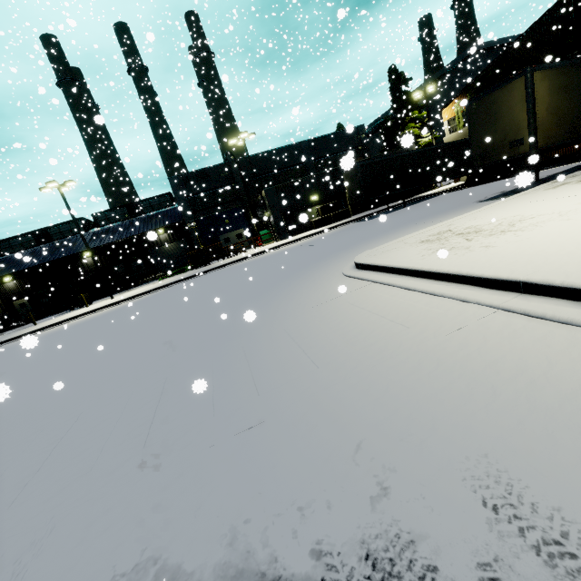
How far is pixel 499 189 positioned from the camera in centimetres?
1536

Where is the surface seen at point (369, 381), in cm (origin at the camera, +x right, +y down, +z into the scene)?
(86, 99, 316)

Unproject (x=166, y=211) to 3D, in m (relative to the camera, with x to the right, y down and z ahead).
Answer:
(-16.45, -10.54, 38.56)

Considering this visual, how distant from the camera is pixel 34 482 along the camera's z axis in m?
3.33

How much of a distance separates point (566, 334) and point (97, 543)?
458 cm

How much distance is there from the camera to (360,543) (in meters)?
1.72

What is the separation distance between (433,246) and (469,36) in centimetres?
6056

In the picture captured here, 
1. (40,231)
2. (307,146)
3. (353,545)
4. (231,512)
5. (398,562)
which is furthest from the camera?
(40,231)

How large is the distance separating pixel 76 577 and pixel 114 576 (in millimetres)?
341

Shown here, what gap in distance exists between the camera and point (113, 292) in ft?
110

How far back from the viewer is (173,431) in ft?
11.3

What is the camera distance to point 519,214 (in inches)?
284

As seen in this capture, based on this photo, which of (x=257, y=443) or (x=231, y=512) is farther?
(x=257, y=443)

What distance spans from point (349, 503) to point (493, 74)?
34.7 meters

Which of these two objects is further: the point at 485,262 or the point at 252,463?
the point at 485,262

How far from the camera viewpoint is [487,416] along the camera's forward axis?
2.26 m

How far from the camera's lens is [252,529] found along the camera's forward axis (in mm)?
1994

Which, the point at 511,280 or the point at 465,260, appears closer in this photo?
the point at 511,280

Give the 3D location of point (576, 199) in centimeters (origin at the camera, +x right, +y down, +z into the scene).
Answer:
(681, -217, 691)

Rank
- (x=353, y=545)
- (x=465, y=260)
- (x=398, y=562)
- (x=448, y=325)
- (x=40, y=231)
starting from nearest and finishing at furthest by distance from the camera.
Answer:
(x=398, y=562), (x=353, y=545), (x=448, y=325), (x=465, y=260), (x=40, y=231)

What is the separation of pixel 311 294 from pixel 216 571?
5.80 meters

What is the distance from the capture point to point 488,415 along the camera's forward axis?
7.45 feet

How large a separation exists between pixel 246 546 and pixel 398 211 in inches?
905
